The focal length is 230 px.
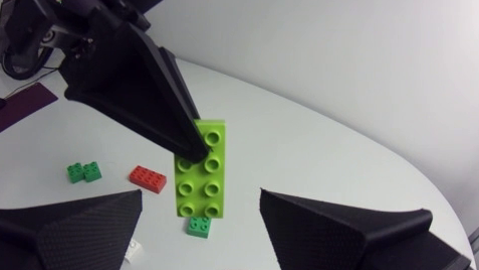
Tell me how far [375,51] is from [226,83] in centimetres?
51.5

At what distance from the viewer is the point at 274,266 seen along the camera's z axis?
31.2 cm

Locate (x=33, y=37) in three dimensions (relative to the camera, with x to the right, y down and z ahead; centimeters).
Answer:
(-7.5, -3.8, 5.4)

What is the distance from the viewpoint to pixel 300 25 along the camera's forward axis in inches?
25.13

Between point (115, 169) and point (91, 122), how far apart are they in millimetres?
199

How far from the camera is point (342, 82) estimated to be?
659 millimetres

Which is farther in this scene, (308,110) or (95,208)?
(308,110)

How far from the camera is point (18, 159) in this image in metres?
0.345

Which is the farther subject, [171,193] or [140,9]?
[171,193]

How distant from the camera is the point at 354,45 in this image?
583 mm

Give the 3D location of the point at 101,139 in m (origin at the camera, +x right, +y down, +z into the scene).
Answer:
(-0.316, 0.010, 0.462)

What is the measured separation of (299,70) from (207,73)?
34.5 centimetres

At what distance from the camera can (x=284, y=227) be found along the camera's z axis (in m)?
0.091

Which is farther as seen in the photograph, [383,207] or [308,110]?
[308,110]

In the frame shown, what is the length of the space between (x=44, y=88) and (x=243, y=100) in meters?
0.730

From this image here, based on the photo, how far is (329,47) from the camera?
62.8cm

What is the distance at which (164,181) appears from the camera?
0.391 m

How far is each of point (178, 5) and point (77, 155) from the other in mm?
709

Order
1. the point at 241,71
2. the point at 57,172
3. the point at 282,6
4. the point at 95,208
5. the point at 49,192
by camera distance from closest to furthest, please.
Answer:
the point at 95,208 → the point at 49,192 → the point at 57,172 → the point at 282,6 → the point at 241,71

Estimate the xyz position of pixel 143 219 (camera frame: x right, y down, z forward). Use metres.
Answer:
(-0.155, 0.141, 0.334)

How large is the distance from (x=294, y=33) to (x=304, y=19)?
5.9cm

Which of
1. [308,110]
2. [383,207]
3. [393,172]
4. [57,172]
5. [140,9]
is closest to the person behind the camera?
[140,9]

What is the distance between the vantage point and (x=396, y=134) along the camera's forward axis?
62.9cm
